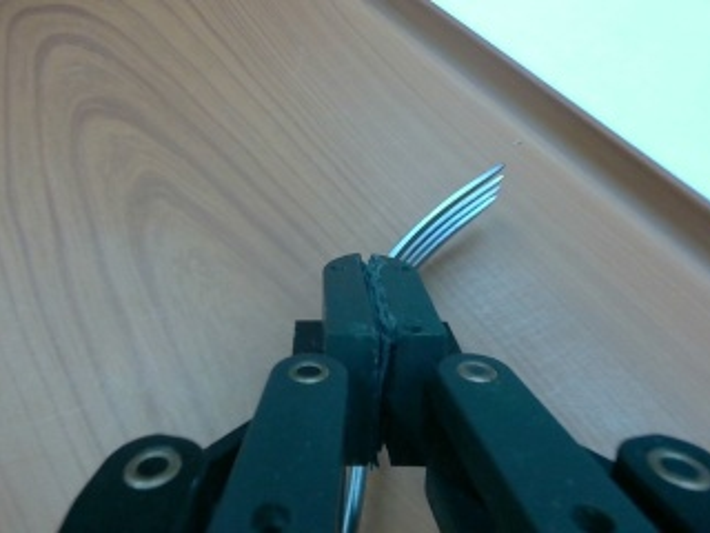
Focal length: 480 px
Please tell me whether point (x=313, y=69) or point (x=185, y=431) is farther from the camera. Point (x=313, y=69)
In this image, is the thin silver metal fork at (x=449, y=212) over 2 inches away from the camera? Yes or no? Yes
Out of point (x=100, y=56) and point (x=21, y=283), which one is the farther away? Point (x=100, y=56)
